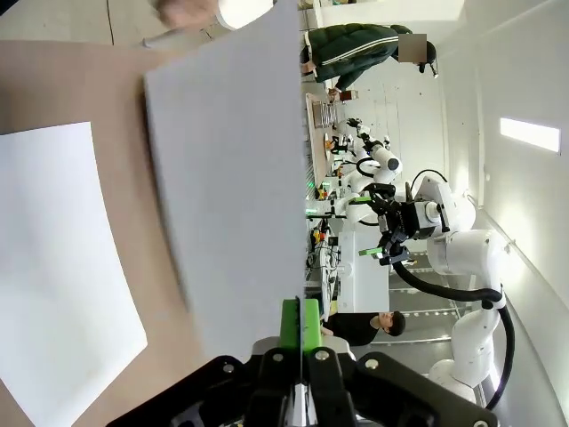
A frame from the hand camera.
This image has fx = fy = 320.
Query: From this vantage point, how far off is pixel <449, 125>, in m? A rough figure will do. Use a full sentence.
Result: In camera coordinates, pixel <449, 125> has a depth of 4.5 m.
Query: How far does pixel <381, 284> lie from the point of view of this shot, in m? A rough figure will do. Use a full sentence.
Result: The distance from the camera to pixel <381, 284> comes out to 2.3 m.
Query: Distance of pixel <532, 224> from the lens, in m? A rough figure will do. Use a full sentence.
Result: Pixel <532, 224> is at a depth of 2.4 m.
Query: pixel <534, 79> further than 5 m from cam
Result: No.
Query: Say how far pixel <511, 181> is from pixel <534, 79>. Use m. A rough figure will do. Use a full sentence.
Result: The direct distance between pixel <511, 181> and pixel <534, 79> works out to 1.2 m.
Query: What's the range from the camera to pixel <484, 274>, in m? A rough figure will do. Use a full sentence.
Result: In this image, the depth of pixel <484, 274> is roughly 0.6 m.
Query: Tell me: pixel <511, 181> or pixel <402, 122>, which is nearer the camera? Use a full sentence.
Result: Measured from the camera, the closer of pixel <511, 181> and pixel <402, 122> is pixel <511, 181>.
